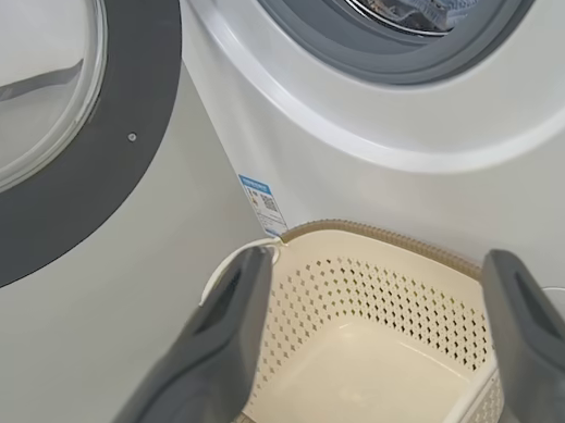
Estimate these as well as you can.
1. In terms of distance to the camera, which is greater: the point at (10, 349) or the point at (69, 139)?
point at (10, 349)
2. Can you tell how far the point at (381, 142) is from the camera in millimetres? No need to be exact. Just the number.
497
3. How far is it from the point at (69, 139) over to the point at (20, 159) in millimetres? No need to be exact. Just the number.
44
4. Q: distance between the point at (197, 236) and the point at (385, 23) in millimetres? No need to be exact. Just the number.
495
5. What's the camera's distance to the point at (197, 236) in millimetres? No need to be exact. Just the number.
879
